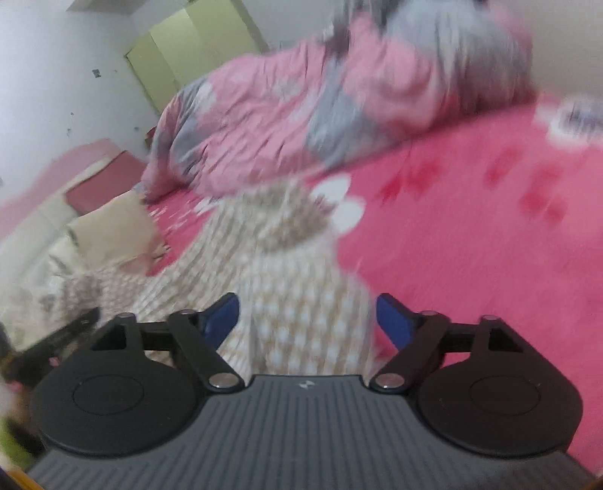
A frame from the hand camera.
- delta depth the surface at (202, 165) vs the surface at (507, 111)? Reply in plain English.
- Taking the surface at (507, 111) as the reference, the surface at (202, 165) is farther away by 0.452 meters.
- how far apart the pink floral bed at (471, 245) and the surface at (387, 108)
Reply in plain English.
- The distance of the pink floral bed at (471, 245) from the surface at (387, 108) is about 0.335 meters.
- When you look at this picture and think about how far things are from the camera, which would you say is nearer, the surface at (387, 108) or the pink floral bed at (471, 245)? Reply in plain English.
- The surface at (387, 108) and the pink floral bed at (471, 245) differ in depth, and the closer of them is the pink floral bed at (471, 245).
